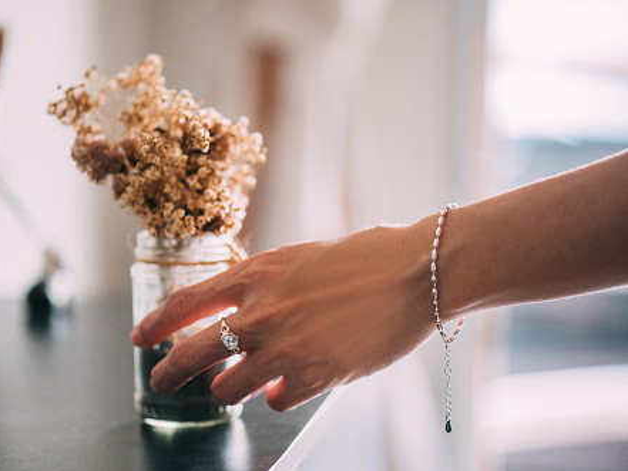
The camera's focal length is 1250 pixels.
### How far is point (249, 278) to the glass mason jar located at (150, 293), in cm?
7.1

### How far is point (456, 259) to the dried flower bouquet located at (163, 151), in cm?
15.9

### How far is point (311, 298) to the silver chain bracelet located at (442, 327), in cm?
7.0

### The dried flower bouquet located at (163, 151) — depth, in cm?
64.1

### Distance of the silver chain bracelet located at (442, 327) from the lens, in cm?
64.1

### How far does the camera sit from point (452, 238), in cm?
63.6

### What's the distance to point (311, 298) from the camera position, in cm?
63.4

